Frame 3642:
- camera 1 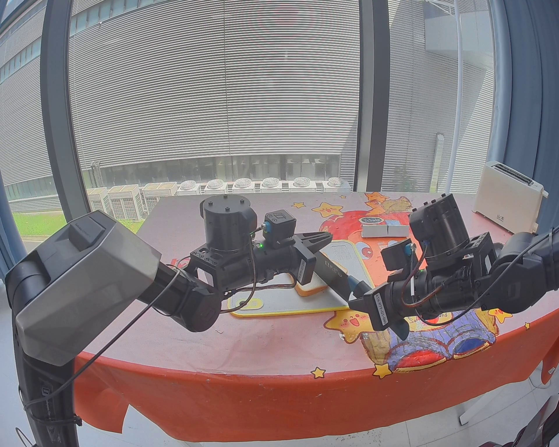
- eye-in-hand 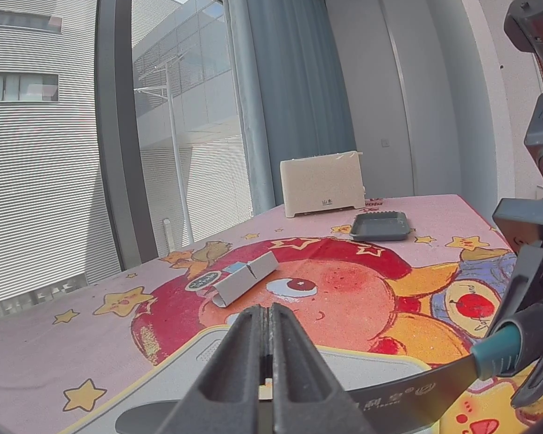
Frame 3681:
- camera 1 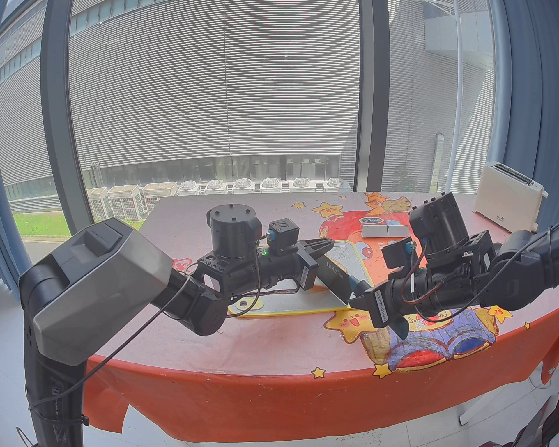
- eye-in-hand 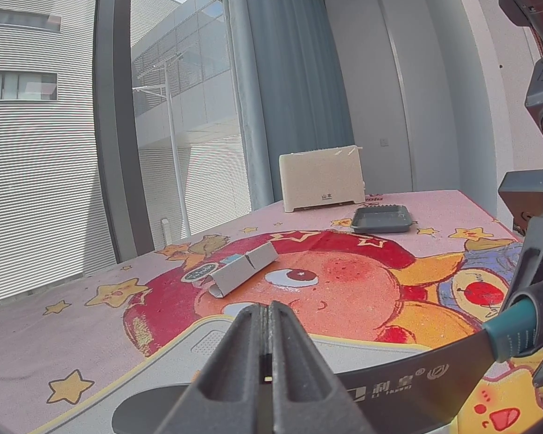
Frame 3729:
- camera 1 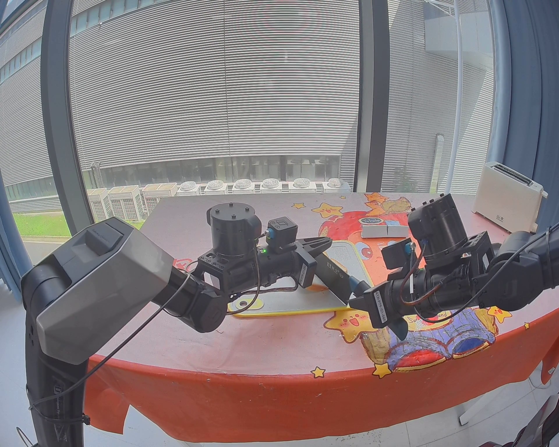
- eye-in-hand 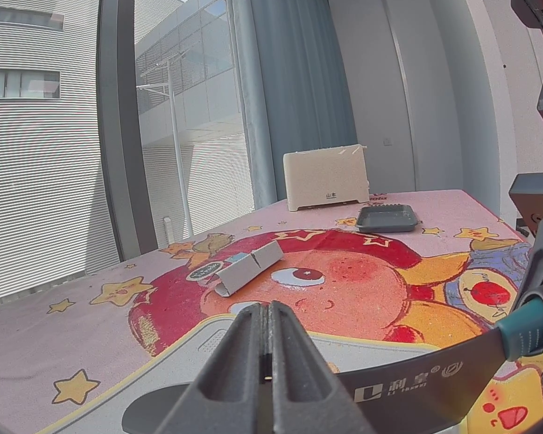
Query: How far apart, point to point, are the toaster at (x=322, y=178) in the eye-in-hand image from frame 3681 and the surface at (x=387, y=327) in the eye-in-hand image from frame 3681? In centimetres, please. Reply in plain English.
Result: Just about 50.1 cm.
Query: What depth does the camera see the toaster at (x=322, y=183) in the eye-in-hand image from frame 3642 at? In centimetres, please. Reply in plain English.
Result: Roughly 64.7 cm from the viewpoint.
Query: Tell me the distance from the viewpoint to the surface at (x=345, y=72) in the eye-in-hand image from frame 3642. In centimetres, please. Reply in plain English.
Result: 241.9 cm or so.
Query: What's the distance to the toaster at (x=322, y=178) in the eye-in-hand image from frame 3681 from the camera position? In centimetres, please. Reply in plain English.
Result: Looks like 63.7 cm.
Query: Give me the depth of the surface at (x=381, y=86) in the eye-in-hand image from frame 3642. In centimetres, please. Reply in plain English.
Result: I'd say 228.8 cm.
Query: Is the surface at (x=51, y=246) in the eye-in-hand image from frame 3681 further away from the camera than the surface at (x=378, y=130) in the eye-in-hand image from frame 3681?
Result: No
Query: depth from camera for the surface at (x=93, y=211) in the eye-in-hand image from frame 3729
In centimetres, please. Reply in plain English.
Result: Estimated at 67.2 cm.
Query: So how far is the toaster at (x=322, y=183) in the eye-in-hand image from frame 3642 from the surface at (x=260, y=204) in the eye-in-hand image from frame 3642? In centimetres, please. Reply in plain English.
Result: Close to 49.9 cm.
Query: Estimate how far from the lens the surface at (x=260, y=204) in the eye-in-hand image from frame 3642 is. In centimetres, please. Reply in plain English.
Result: Depth: 110.9 cm.
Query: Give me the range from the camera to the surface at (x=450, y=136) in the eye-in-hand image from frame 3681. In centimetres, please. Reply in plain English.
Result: The surface at (x=450, y=136) in the eye-in-hand image from frame 3681 sits about 209.5 cm away.
